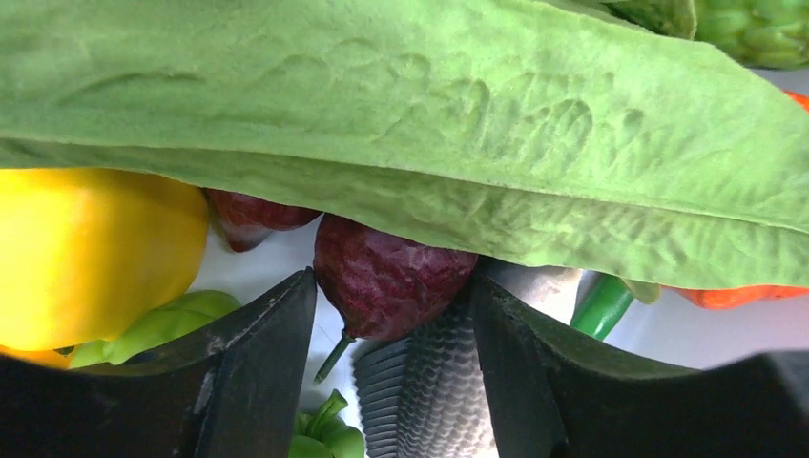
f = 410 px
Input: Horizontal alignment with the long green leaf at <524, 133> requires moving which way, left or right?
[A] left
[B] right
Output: [B] right
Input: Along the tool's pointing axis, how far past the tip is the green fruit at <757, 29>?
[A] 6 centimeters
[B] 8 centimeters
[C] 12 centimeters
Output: [A] 6 centimeters
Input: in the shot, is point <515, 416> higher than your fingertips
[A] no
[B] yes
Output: [A] no
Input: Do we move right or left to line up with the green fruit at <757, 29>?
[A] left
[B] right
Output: [B] right
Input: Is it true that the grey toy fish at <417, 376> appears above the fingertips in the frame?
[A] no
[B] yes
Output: [A] no
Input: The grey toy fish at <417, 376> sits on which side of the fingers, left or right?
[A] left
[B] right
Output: [B] right
